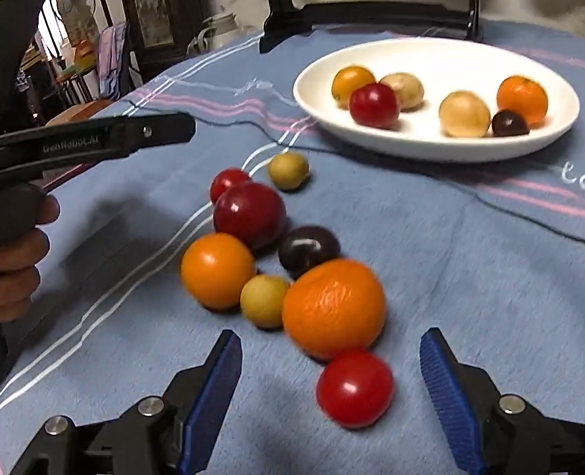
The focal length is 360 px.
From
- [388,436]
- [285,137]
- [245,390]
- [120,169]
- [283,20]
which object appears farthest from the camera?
[283,20]

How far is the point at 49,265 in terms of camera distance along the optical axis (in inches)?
9.80

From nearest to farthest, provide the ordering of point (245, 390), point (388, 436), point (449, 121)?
point (388, 436)
point (245, 390)
point (449, 121)

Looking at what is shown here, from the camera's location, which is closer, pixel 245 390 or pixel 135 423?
pixel 135 423

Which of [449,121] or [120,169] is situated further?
[120,169]

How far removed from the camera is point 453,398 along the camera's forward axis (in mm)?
79

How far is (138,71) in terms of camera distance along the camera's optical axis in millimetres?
1833

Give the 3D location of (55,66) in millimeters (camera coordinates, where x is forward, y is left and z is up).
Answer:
(2790, 2553, 1776)

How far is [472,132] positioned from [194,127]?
0.185m

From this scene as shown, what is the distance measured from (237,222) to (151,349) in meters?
0.084

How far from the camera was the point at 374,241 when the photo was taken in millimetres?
193

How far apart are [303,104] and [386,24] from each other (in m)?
0.404

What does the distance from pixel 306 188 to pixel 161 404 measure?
18.8 cm

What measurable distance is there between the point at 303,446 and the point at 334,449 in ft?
0.041

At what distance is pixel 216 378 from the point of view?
93mm

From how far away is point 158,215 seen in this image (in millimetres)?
259

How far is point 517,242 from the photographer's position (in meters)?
0.163

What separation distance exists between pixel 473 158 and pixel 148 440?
0.722ft

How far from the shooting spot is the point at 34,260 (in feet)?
0.560

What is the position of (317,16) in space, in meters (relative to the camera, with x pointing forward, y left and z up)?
(0.534, -0.033, 0.387)

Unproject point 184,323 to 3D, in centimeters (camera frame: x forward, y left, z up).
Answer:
(18.1, 5.9, -4.5)

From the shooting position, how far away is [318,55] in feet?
1.493

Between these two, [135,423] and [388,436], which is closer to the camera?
[135,423]
